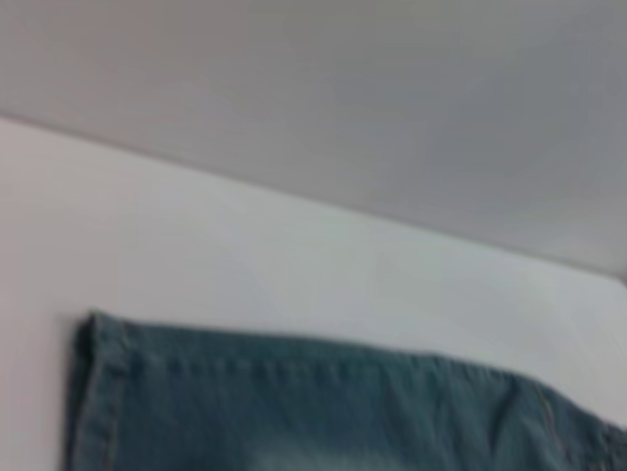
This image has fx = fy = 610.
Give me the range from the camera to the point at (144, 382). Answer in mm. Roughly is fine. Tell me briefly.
The point at (144, 382) sits about 302 mm away.
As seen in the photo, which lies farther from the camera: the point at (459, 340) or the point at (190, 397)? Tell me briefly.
That's the point at (459, 340).
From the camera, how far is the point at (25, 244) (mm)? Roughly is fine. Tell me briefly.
About 308 mm from the camera.
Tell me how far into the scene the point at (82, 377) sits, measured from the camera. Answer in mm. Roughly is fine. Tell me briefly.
Estimated at 287 mm.
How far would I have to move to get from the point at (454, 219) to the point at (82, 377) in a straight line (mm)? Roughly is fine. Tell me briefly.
Around 382 mm, point to point.
